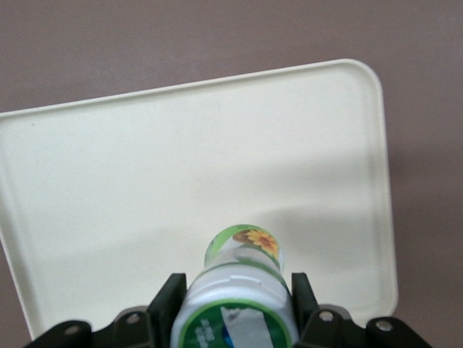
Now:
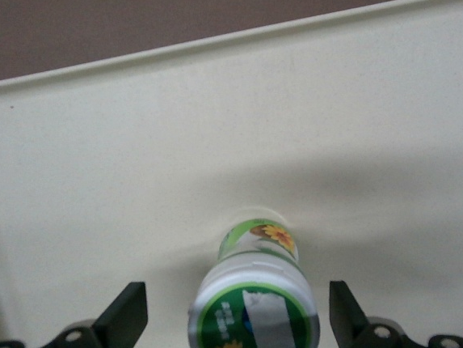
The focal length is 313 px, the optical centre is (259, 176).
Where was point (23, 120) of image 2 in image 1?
[40, 133]
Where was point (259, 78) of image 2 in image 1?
[197, 112]
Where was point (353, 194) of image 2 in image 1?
[258, 189]
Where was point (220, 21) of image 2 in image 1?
[172, 74]
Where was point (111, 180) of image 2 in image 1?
[99, 175]
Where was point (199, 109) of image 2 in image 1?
[158, 131]
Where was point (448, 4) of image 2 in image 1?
[318, 69]
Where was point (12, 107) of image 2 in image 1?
[33, 124]
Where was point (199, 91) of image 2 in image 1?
[158, 119]
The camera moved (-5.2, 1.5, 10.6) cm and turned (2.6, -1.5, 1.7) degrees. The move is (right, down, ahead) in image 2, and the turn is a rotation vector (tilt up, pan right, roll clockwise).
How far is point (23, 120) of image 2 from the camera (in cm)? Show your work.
Match in image 1: (40, 133)
Lens distortion: small
With the camera's turn undone = (40, 133) rotated by (-2.6, 1.5, -1.7) degrees = (52, 154)
Disparity in y = 154 − 120 = 34 px
Pixels from centre = 154 − 176 = -22 px
Depth = (focal length × move down − pixels from centre × move ahead) / disparity = (313 × 1.5 − (-22) × 10.6) / 34 = (469.5 − (-233.2)) / 34 = 702.7 / 34 = 20.7 cm
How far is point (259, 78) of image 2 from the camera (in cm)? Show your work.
Match in image 1: (197, 112)
Lens distortion: small
With the camera's turn undone = (197, 112) rotated by (-2.6, 1.5, -1.7) degrees = (204, 129)
Disparity in x = 204 − 259 = -55 px
Pixels from centre = 204 − 259 = -55 px
Depth = (focal length × move right − pixels from centre × move ahead) / disparity = (313 × (-5.2) − (-55) × 10.6) / (-55) = (-1627.6 − (-583)) / (-55) = -1044.6 / (-55) = 19.0 cm
